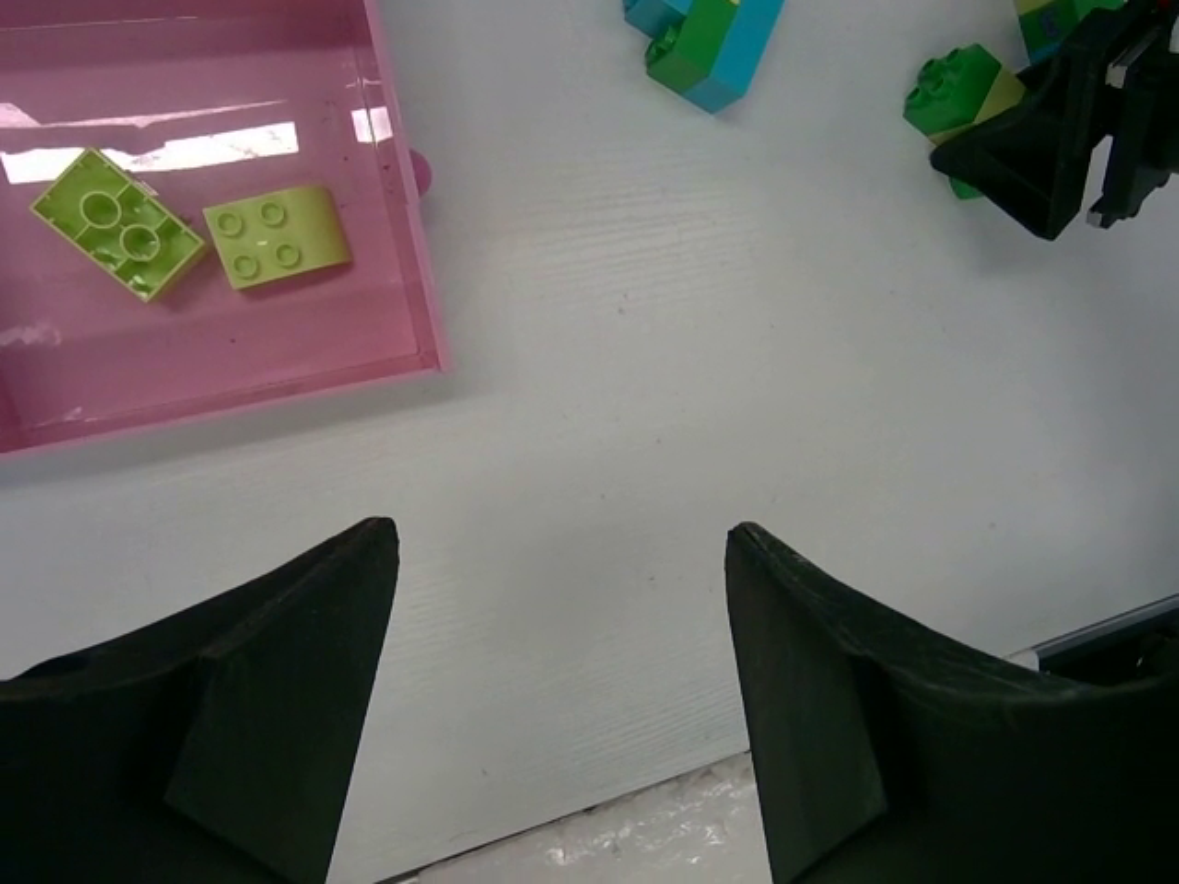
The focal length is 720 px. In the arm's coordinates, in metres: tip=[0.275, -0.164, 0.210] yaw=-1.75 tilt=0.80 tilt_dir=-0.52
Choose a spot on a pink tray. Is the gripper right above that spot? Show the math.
Pink tray: pixel (223, 100)
Spot straight below the gripper: (433, 433)
Error right in the picture ≈ -0.080 m
Error up in the picture ≈ 0.136 m
Picture right, in the arm's axes = (cos(yaw), sin(yaw)) = (cos(-1.75), sin(-1.75)) = (-0.178, -0.984)
Picture up, in the arm's axes = (-sin(yaw), cos(yaw)) = (0.984, -0.178)
Move = error right × picture right + error up × picture up = -0.080 × (-0.178, -0.984) + 0.136 × (0.984, -0.178) = (0.148, 0.055) m
Goal = tip + move = (0.275, -0.164) + (0.148, 0.055) = (0.423, -0.109) m
Length of the move = √(0.148² + 0.055²) = 0.158 m
Lined up (within 0.02 m)? 0.158 ≥ 0.02, so no
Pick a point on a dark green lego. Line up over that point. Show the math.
Dark green lego: pixel (682, 56)
Spot straight below the gripper: (433, 433)
Error right in the picture ≈ 0.103 m
Error up in the picture ≈ 0.163 m
Picture right, in the arm's axes = (cos(yaw), sin(yaw)) = (cos(-1.75), sin(-1.75)) = (-0.178, -0.984)
Picture up, in the arm's axes = (-sin(yaw), cos(yaw)) = (0.984, -0.178)
Move = error right × picture right + error up × picture up = 0.103 × (-0.178, -0.984) + 0.163 × (0.984, -0.178) = (0.142, -0.130) m
Goal = tip + move = (0.275, -0.164) + (0.142, -0.130) = (0.417, -0.294) m
Length of the move = √(0.142² + (-0.130)²) = 0.193 m
Lined up before the move (within 0.02 m)? 0.193 ≥ 0.02, so no
